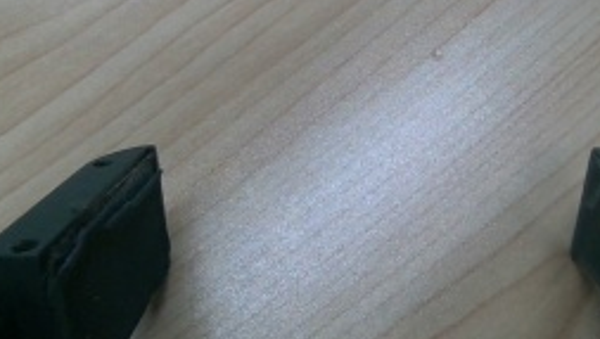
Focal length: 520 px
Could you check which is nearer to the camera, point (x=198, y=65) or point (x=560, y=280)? point (x=560, y=280)
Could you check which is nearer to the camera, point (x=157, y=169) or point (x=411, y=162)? point (x=157, y=169)
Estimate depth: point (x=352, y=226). 10 cm
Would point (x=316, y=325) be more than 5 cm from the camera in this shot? yep
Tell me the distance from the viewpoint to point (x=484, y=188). 11 cm
